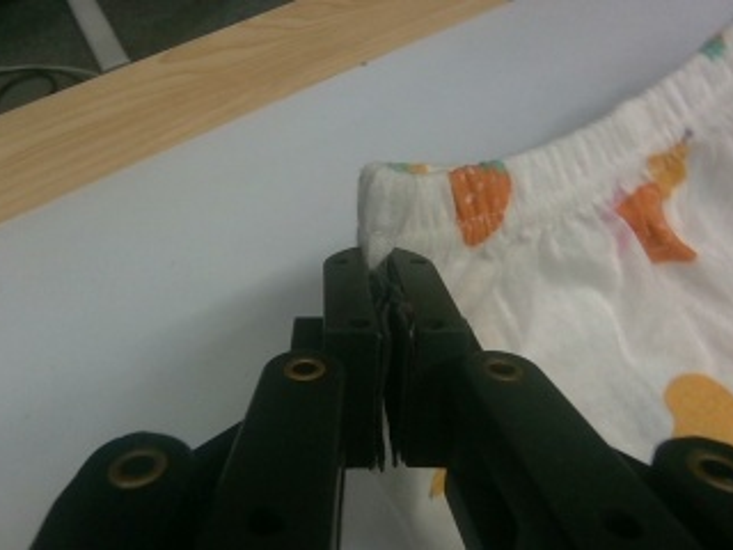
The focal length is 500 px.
Prompt: What depth does the camera see the spot at [40, 250] at?
(A) 19.5 cm
(B) 8.9 cm
Response: A

Prompt: Estimate how far from the lens the spot at [95, 150] is.
(A) 43.6 cm
(B) 25.1 cm
(C) 14.4 cm
Response: B

Prompt: Estimate depth: the spot at [278, 35].
(A) 54.6 cm
(B) 30.2 cm
Response: B

